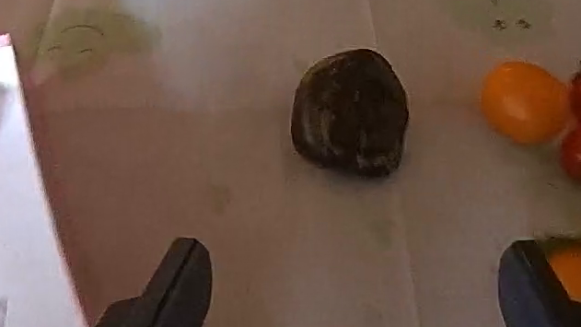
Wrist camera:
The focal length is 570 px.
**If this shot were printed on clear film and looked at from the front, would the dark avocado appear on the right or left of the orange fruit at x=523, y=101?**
Left

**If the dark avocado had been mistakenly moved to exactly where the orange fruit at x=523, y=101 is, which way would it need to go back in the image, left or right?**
Left

